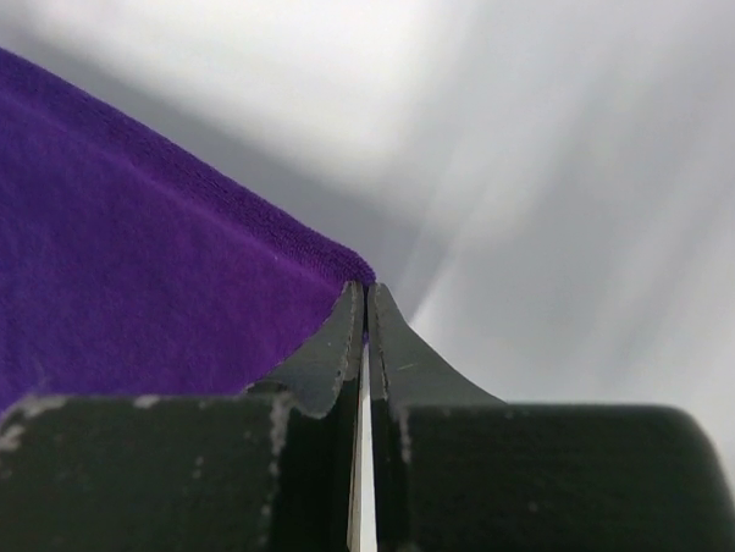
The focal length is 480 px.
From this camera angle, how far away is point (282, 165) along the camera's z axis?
0.208 meters

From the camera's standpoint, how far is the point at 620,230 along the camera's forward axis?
0.536 ft

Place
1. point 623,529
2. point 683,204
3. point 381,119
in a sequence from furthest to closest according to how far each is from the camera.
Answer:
point 381,119, point 683,204, point 623,529

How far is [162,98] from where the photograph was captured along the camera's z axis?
23.1cm

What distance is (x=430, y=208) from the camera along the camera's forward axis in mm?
185

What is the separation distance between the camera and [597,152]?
16.6 centimetres

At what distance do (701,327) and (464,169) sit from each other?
9.6cm

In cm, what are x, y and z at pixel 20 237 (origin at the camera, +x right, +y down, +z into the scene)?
(-16.9, -1.9, 23.0)

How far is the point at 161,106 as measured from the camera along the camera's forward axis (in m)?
0.231

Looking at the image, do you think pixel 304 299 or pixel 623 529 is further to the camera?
pixel 304 299

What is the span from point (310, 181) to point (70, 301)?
0.126 metres

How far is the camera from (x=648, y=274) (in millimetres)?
160

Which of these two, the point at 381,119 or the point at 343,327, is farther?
the point at 381,119

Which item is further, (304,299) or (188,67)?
(188,67)

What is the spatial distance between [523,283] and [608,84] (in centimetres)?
7.5

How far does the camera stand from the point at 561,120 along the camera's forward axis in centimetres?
17.0

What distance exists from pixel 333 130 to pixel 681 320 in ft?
0.482

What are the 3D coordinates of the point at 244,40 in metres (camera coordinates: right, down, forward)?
(-0.056, -0.107, 0.216)

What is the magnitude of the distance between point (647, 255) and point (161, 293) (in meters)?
0.187

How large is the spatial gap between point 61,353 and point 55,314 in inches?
0.73

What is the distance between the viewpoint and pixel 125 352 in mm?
205

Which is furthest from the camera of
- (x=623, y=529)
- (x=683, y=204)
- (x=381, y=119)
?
(x=381, y=119)

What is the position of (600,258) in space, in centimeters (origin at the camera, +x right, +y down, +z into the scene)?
(8.1, -0.6, 16.5)
